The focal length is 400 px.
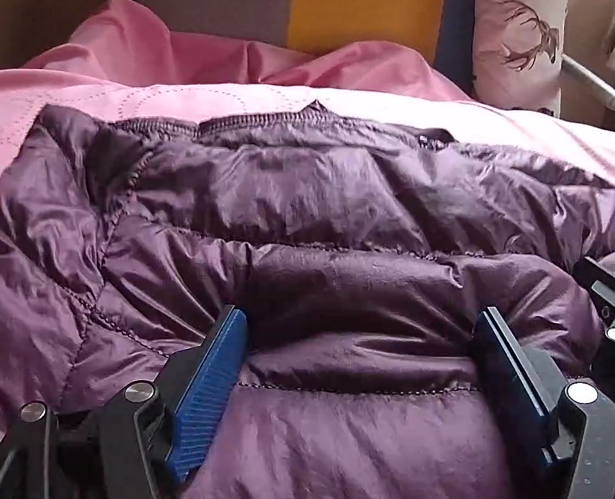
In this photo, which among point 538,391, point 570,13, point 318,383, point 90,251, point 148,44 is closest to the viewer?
point 538,391

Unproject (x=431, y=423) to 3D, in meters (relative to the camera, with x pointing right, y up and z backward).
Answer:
(0.031, -0.047, -0.097)

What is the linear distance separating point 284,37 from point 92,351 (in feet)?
2.776

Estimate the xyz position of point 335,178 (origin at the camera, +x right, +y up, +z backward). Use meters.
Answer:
(0.011, 0.028, -0.157)

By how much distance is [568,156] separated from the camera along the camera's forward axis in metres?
0.357

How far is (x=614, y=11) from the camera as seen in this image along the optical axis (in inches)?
40.99

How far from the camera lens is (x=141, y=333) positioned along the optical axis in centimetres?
12.4

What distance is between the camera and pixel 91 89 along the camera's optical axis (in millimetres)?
341

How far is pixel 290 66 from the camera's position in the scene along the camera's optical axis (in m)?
0.782

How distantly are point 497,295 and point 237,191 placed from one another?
10.3 centimetres

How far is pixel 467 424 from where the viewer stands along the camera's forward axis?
94 millimetres

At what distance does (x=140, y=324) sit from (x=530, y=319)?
0.431 feet

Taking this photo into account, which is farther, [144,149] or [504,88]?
[504,88]

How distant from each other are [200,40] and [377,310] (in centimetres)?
81.3

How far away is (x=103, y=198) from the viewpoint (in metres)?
0.159

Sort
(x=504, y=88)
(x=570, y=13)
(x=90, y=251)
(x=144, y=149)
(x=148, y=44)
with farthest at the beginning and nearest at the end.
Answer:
1. (x=570, y=13)
2. (x=504, y=88)
3. (x=148, y=44)
4. (x=144, y=149)
5. (x=90, y=251)

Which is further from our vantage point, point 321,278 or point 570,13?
point 570,13

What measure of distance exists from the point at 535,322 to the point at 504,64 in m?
0.902

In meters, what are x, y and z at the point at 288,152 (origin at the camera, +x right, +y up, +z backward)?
(-0.008, 0.041, -0.168)

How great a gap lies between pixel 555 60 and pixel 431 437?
1.073m

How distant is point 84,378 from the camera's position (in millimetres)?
108

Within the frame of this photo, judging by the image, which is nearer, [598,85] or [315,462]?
[315,462]

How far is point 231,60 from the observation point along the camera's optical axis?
29.94 inches
